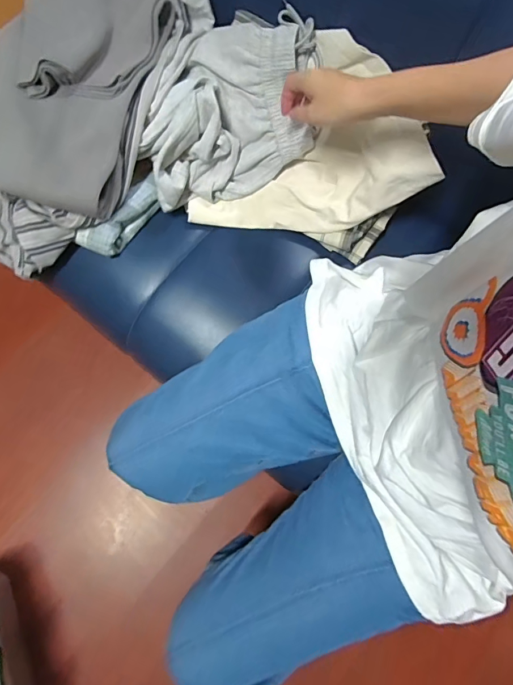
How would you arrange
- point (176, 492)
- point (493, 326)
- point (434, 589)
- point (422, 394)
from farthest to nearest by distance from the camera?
point (176, 492), point (434, 589), point (422, 394), point (493, 326)

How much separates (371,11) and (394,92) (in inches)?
8.41

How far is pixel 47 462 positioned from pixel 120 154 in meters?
0.731

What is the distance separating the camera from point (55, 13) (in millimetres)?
611

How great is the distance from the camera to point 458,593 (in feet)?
1.522

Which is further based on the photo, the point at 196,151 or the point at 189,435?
the point at 196,151

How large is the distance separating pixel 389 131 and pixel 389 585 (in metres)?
0.537

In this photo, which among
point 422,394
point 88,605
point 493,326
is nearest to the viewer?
point 493,326

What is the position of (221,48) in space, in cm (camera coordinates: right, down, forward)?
(-5.2, -44.4, 57.1)

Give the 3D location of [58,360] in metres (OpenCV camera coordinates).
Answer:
(-0.482, 0.035, 1.012)

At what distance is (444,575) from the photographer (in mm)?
463

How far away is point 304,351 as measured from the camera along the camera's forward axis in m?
0.476

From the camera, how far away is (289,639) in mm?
512

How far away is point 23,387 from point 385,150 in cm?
93.6

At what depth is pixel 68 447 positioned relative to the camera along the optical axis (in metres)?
0.983

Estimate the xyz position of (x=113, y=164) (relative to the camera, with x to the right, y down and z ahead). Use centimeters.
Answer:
(-20.8, -26.1, 57.0)

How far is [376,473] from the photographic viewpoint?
45.5 centimetres

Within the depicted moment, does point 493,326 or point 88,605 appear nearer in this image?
point 493,326

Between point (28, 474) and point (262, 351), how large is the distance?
0.765m

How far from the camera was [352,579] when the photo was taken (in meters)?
0.487

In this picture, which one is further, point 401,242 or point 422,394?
point 401,242

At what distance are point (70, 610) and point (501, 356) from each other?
3.317 ft

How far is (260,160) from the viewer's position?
608mm
